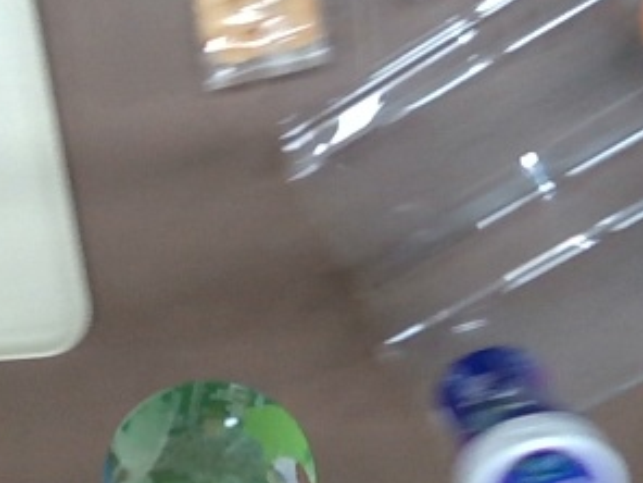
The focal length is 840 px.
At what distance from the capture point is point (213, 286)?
53.0cm

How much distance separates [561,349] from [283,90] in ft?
0.81

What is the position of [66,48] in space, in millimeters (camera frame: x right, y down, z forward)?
(-149, -112, 480)

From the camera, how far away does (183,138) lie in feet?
1.64

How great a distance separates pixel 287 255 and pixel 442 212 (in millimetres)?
98

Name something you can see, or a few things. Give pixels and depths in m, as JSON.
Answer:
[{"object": "blue bottle", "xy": [524, 468], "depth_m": 0.312}]

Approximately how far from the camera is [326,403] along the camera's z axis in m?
0.56

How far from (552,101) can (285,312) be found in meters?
0.21

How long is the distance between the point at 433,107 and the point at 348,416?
21.1cm

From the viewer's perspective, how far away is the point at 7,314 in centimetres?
52.5

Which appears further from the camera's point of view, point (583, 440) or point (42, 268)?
point (42, 268)

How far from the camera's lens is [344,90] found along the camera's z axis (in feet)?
1.62

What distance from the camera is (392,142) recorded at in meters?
0.51

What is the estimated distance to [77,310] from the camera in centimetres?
52.5

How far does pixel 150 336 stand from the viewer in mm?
538

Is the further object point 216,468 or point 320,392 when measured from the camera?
point 320,392

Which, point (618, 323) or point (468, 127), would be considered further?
point (618, 323)

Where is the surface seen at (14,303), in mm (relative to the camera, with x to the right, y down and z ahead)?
(-198, 40, 523)
